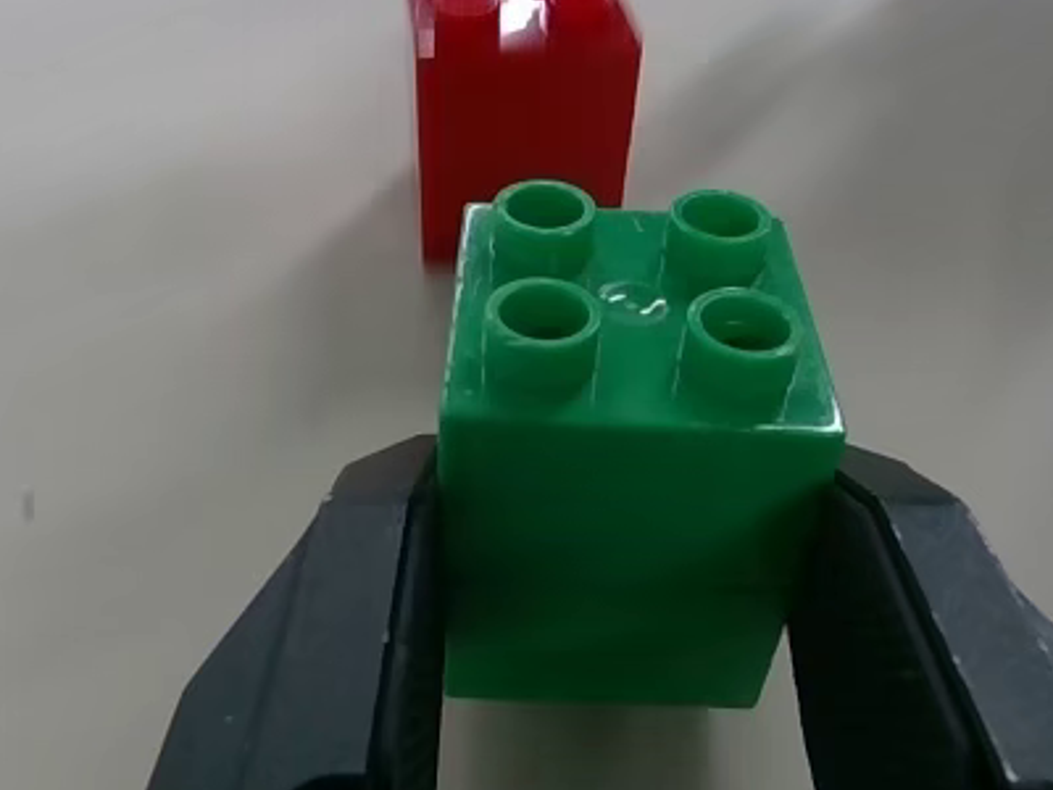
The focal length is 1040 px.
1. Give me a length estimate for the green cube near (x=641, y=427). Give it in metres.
0.051 metres
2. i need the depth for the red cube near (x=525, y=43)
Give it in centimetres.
14.0 centimetres
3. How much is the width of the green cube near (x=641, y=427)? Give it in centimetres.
3.2 centimetres
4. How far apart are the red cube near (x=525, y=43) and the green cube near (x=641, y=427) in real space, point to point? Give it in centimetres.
7.6 centimetres
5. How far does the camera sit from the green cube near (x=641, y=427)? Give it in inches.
3.3 inches
